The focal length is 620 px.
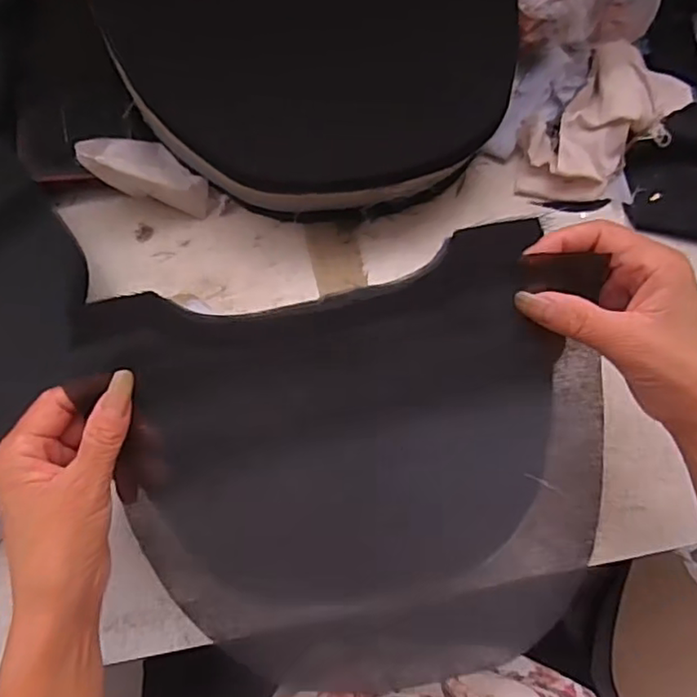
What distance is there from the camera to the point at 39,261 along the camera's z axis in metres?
0.403

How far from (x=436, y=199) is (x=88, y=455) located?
29.7 centimetres

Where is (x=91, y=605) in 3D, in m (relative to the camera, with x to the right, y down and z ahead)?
(-0.128, 0.129, 0.302)

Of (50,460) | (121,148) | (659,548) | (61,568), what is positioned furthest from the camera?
(121,148)

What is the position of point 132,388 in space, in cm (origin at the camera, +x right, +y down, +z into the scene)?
(-11.2, 2.2, 32.0)

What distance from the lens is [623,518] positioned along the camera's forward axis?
39.8cm

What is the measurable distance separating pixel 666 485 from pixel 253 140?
356 millimetres

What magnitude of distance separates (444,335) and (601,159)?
0.228 meters

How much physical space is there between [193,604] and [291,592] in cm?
5.3

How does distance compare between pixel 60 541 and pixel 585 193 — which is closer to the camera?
pixel 60 541

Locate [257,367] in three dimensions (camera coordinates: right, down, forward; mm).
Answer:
(-47, 11, 315)

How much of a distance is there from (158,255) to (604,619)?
67.3cm

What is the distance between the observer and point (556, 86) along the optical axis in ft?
1.545

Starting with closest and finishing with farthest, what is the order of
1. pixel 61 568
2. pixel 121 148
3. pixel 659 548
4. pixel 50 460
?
pixel 61 568 → pixel 50 460 → pixel 659 548 → pixel 121 148

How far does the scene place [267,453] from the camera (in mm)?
313

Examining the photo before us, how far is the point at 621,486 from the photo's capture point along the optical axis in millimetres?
406

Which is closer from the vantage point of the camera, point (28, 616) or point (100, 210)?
point (28, 616)

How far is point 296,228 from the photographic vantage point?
453mm

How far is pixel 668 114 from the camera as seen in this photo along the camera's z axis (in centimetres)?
46.7

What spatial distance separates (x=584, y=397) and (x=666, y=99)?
28.1cm

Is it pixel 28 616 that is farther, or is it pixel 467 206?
pixel 467 206

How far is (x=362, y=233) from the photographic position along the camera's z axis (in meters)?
0.451

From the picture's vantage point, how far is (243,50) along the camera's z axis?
0.421 m
